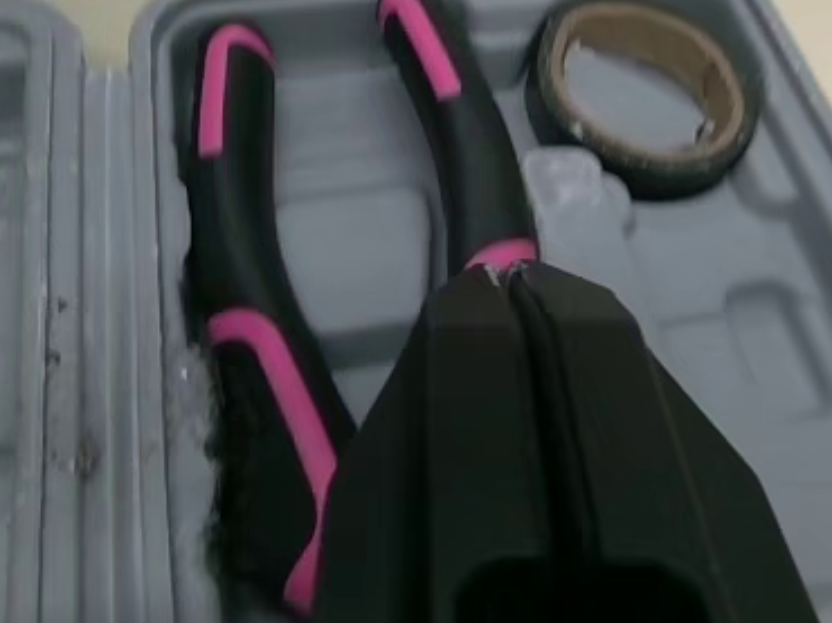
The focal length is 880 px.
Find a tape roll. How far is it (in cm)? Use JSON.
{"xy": [716, 68], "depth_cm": 17.0}
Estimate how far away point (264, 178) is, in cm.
14.4
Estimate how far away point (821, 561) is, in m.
0.12
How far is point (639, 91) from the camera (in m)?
0.17
